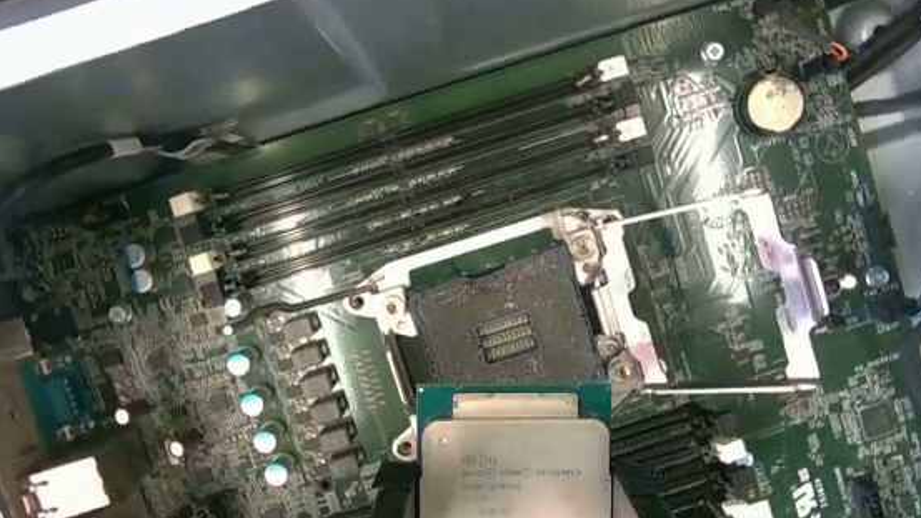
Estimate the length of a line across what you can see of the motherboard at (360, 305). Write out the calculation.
Physical span: about 30.2 cm
Edges: (25, 318), (897, 286)
Span in the image = sqrt((897 - 25)^2 + (318 - 286)^2) = 873 px
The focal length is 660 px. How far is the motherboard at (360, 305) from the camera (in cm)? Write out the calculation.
Depth = focal length * physical span / span in the image = 660 * 30.2 / 873 = 22.8 cm
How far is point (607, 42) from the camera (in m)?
0.23
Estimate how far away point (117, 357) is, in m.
0.23
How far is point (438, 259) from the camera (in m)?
0.23
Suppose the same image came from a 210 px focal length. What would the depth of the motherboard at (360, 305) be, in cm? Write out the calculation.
Depth = focal length * physical span / span in the image = 210 * 30.2 / 873 = 7.3 cm
